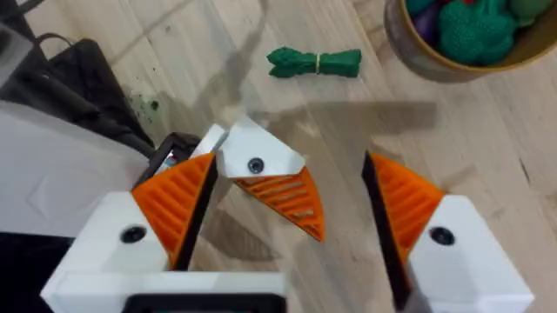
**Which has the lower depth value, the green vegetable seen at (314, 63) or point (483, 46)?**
point (483, 46)

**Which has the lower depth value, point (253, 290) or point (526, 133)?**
point (253, 290)

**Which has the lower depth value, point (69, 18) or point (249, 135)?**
point (249, 135)

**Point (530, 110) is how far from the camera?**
34.1 centimetres

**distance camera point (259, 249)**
39.7 centimetres

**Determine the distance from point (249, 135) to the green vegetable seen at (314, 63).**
17.8 centimetres

